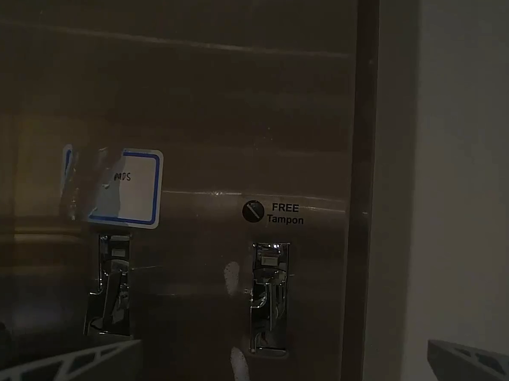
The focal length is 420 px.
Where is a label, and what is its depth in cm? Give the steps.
Location: (127, 198)
Endpoints: (122, 225), (129, 148)
Span in the image = √((129 - 122)² + (225 - 148)²) = 77 px
True span ≈ 5.9 cm
Depth = focal length × true span / span in the image = 420 × 5.9 / 77 = 32.2 cm
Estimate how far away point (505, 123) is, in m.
0.333
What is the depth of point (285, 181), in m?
0.299
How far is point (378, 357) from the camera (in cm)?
35.7
